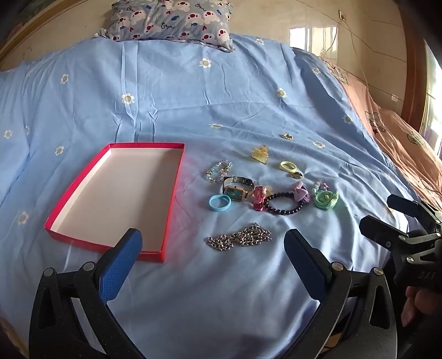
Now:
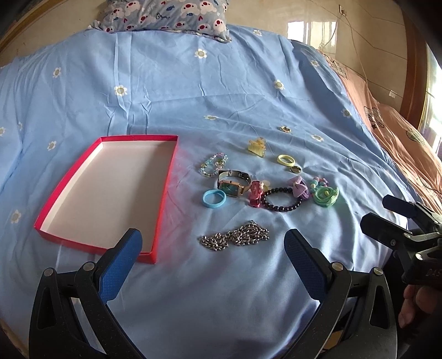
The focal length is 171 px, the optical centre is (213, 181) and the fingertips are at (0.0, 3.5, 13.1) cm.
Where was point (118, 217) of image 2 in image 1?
[128, 220]
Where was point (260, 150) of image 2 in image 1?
[263, 157]
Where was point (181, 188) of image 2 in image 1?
[188, 193]
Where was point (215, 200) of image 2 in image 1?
[220, 205]
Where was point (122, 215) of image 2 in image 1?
[131, 218]
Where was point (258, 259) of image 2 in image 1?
[261, 259]
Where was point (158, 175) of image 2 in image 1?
[166, 181]
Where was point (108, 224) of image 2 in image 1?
[118, 226]
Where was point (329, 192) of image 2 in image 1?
[330, 196]
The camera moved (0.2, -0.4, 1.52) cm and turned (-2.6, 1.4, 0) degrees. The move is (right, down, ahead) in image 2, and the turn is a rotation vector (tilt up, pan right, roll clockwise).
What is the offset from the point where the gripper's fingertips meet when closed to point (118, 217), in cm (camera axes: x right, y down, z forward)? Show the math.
Match in image 1: (128, 220)
Lens distortion: too large to triangulate
Depth by eye ≈ 21.8 cm
Right of the camera ≈ -13.8 cm
Down from the camera ≈ 5.3 cm
From the fingertips = (right, down, depth) - fingertips = (-13.8, 5.3, 21.8) - (0.0, 3.5, 13.1) = (-13.8, 1.8, 8.7) cm
Is that point where the fingertips would close? no
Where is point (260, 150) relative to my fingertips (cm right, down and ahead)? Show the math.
Match in image 1: (263, 157)
Lens distortion: small
With the camera's turn undone = (263, 157) rotated by (2.6, -1.4, 0) degrees = (259, 149)
Disparity in x = 259 - 260 = -1 px, too small to triangulate
Depth by eye ≈ 34.1 cm
Right of the camera ≈ 9.8 cm
Down from the camera ≈ -6.5 cm
From the fingertips = (right, down, depth) - fingertips = (9.8, -6.5, 34.1) - (0.0, 3.5, 13.1) = (9.8, -10.0, 21.0) cm
Is that point where the fingertips would close? no
